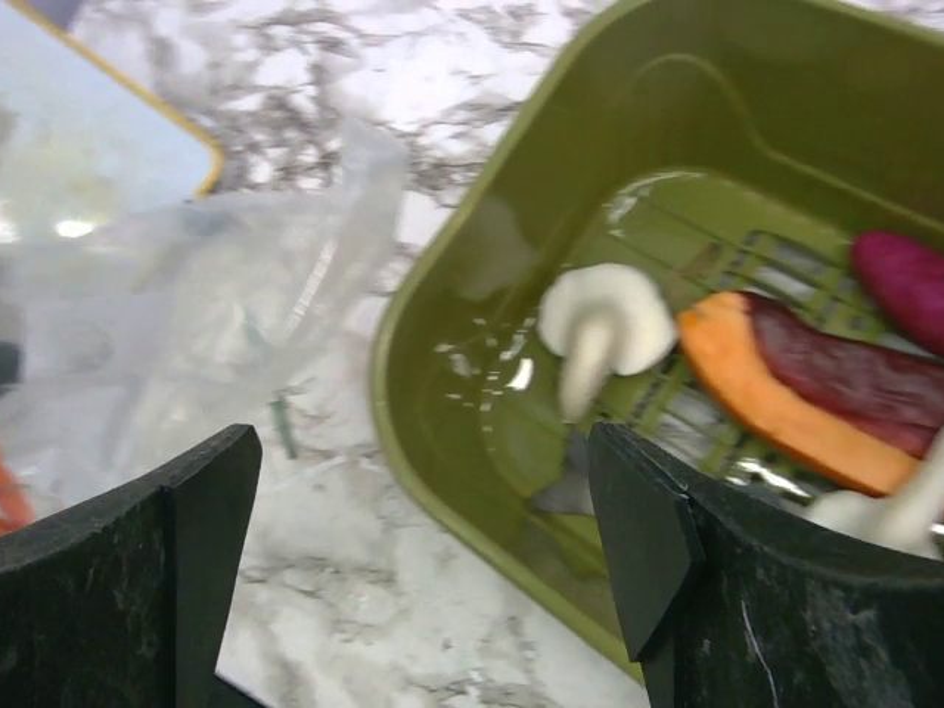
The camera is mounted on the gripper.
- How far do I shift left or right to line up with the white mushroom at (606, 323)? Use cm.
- Right by 9.7 cm.
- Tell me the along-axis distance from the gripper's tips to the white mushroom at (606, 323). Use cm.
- 16.9 cm.
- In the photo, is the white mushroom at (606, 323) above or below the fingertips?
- Above.
